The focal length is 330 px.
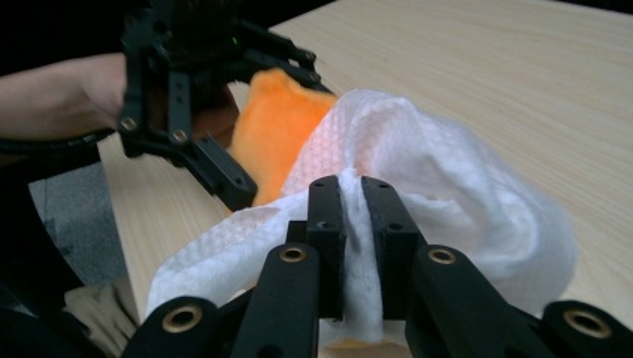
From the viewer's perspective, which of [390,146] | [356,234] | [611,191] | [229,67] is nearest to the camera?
[356,234]

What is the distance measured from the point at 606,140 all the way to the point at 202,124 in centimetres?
31.1

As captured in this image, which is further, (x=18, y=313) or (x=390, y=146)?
(x=18, y=313)

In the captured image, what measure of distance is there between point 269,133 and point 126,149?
0.226 feet

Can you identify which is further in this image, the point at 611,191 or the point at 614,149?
the point at 614,149

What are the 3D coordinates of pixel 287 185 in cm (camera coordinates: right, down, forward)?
(-1.1, 0.2, 12.5)

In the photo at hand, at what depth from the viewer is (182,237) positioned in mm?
261

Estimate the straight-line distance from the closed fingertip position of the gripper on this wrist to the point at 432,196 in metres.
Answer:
0.032

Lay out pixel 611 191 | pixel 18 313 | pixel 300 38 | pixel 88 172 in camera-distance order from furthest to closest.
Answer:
pixel 88 172, pixel 300 38, pixel 18 313, pixel 611 191

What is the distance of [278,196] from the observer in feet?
0.406

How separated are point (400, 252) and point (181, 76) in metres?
0.149

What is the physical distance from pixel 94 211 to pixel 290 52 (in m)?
1.397

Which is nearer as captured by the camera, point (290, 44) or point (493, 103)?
point (290, 44)

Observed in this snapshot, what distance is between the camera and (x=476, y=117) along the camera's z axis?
0.303 metres

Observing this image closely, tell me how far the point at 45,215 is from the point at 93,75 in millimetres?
1480

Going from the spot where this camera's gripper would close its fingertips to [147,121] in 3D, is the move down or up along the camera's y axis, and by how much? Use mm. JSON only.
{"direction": "up", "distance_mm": 36}

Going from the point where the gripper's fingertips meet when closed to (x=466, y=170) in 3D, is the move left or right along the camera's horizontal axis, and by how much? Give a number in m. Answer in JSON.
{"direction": "right", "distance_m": 0.038}

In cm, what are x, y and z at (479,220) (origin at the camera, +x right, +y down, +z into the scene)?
(5.2, 1.3, 10.2)

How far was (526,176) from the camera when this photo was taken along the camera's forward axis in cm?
24.7

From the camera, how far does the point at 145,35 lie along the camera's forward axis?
0.562 ft

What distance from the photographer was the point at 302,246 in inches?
2.82

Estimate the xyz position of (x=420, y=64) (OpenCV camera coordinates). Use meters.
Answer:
(0.124, -0.136, 0.381)

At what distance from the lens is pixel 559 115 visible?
11.33 inches

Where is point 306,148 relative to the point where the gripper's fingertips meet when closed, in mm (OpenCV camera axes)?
(-12, -20, 13)

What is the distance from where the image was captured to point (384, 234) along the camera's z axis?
7.5 centimetres

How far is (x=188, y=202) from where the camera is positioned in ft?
0.945

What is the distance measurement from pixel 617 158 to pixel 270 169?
10.74 inches
